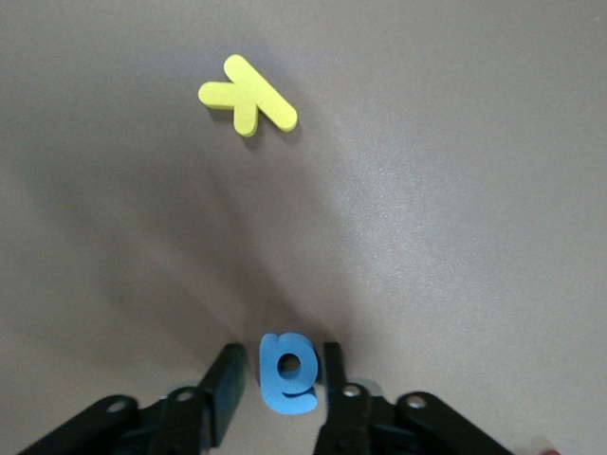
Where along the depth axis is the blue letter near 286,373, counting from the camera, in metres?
0.15m

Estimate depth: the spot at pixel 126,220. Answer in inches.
6in

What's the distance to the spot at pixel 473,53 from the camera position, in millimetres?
141mm

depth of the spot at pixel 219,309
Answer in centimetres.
15cm

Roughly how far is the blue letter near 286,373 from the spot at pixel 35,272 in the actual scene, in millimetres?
111mm

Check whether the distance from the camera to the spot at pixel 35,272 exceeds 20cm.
No

